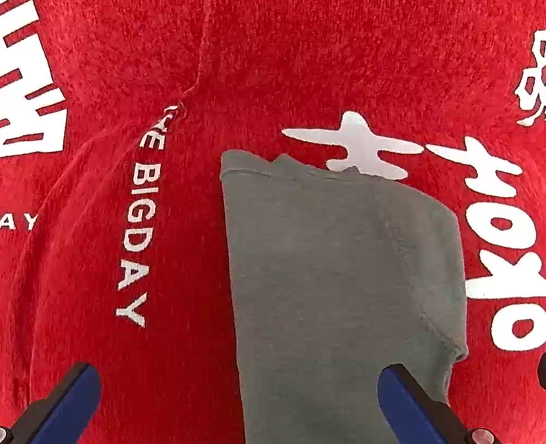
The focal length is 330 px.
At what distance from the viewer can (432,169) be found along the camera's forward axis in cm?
40.6

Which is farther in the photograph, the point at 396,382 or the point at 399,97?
the point at 399,97

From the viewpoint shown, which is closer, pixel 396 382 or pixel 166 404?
pixel 396 382

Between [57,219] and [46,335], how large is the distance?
0.15 meters

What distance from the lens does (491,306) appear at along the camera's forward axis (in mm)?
332

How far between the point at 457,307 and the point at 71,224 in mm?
443

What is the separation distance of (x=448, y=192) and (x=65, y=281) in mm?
483

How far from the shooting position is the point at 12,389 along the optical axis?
27.8cm

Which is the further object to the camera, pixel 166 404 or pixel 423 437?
pixel 166 404

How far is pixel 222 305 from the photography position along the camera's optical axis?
1.046 feet

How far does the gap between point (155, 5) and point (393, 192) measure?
12.76 inches

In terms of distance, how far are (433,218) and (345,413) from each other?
0.21 meters

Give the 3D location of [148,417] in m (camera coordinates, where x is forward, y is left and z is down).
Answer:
(0.277, 0.123, 0.194)

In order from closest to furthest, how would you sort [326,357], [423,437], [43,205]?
[423,437] < [326,357] < [43,205]

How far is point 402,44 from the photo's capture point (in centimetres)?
33.4

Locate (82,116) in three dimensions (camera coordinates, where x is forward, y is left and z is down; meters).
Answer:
(0.429, 0.279, -0.169)

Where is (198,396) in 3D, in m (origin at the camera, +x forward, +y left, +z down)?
(0.287, 0.071, 0.167)

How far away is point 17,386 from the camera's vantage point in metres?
0.28

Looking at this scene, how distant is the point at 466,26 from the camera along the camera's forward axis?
30.0 cm

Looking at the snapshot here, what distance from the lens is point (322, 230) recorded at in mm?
306

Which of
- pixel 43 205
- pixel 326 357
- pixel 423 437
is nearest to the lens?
pixel 423 437

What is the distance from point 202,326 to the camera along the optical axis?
31.0 cm
